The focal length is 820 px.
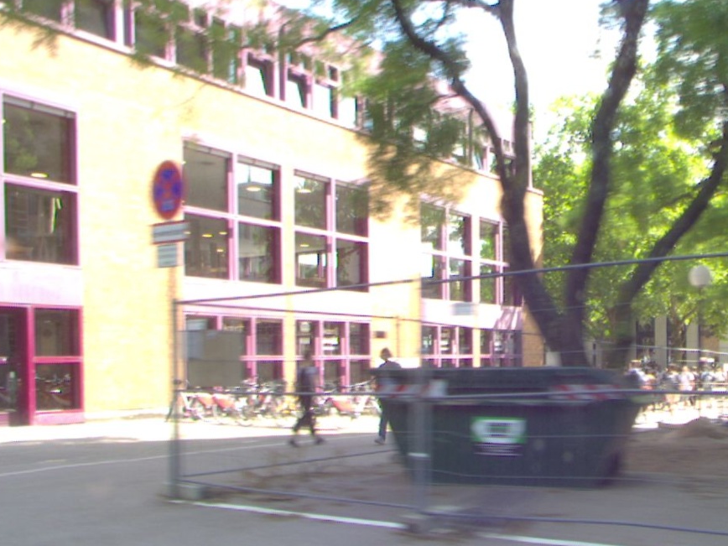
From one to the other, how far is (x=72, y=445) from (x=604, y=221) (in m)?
10.2

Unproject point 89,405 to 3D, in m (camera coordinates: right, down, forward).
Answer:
(-6.66, 3.22, 21.75)

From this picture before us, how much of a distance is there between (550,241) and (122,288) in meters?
27.0

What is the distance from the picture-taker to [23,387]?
2082 cm

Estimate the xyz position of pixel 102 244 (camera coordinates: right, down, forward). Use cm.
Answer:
(-638, -60, 2240)

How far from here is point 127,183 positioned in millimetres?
23085

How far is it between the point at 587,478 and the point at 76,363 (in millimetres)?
18395

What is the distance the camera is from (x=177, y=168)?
8.90 m

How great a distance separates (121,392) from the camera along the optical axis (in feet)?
73.6

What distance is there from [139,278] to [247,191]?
9328 millimetres

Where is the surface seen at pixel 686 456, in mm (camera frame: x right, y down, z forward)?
(5813, 3168, 13996)

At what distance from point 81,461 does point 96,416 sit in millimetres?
9554

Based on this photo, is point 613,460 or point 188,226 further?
point 188,226

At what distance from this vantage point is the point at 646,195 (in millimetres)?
18206

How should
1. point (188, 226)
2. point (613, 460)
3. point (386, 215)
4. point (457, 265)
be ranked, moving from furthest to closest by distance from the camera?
point (457, 265) → point (386, 215) → point (188, 226) → point (613, 460)

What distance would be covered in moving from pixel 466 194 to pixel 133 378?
10723 millimetres

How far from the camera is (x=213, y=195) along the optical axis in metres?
32.6

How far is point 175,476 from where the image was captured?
10.5m

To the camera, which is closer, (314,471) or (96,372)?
(314,471)

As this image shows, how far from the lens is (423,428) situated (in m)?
6.53

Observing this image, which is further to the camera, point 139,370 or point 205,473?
point 139,370

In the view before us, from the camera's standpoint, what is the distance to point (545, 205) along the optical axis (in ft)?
149

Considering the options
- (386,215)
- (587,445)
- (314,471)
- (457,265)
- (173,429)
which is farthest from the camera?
(457,265)
